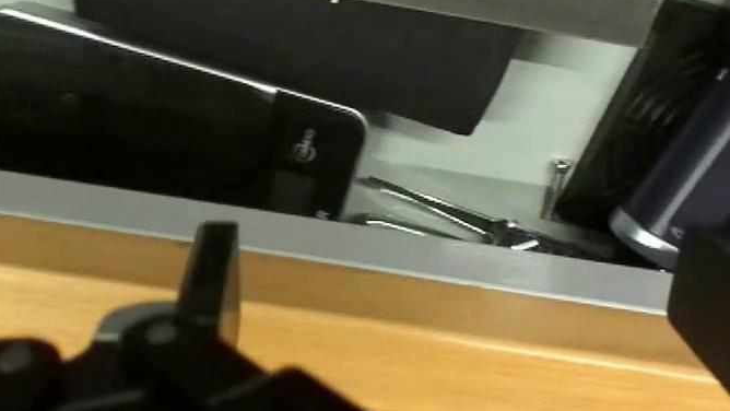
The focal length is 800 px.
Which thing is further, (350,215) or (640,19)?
(350,215)

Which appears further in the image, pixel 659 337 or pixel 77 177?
pixel 77 177

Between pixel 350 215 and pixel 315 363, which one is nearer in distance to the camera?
pixel 315 363

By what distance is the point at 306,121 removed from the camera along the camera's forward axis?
397 mm

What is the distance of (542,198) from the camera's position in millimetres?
450

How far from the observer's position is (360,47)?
375mm

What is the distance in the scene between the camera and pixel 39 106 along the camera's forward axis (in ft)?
1.285

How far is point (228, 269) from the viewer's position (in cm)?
13.5

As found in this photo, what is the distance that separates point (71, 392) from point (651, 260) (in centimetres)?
35.9

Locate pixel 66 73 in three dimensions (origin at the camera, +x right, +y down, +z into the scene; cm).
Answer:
(-14.6, -6.4, 38.4)

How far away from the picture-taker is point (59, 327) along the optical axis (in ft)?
0.976

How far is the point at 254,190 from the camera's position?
0.415m

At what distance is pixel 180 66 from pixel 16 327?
0.483 ft

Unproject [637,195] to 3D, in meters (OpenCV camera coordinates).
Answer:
(0.136, -0.005, 0.413)

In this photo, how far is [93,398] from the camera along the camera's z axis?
10.7cm

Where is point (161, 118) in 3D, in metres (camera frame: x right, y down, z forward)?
(-0.101, -0.043, 0.393)

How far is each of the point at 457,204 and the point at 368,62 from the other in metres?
0.108

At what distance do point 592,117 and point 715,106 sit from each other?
0.058 metres

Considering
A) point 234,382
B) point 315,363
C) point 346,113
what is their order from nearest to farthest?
point 234,382 < point 315,363 < point 346,113

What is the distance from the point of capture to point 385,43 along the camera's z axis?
37.3 centimetres

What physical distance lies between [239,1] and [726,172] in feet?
0.803

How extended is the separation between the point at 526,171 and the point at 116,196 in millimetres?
217

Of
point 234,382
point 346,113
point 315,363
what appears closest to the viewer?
point 234,382
